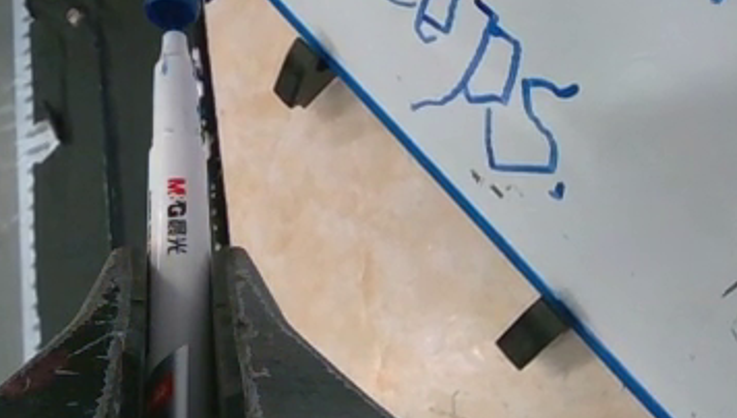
how far away is pixel <518, 108> from the camera in this shot
Use mm.

The distance from the camera to pixel <518, 108> is 297 millimeters.

Depth estimate for pixel <270, 367>, please. Use mm.

The camera is separated from pixel <270, 367> by 94 millimeters.

Need depth of pixel <615, 61> from the camera. Use mm.

The range from the camera to pixel <615, 61> is 256 millimeters.

Give me the difference in range between pixel <239, 174> and pixel <531, 359>, the first being farther. Use mm.

Pixel <239, 174> is more remote from the camera than pixel <531, 359> by 100 millimeters.

What's the depth to pixel <599, 317>? Use mm.

The image puts pixel <599, 317> at a depth of 309 millimeters.

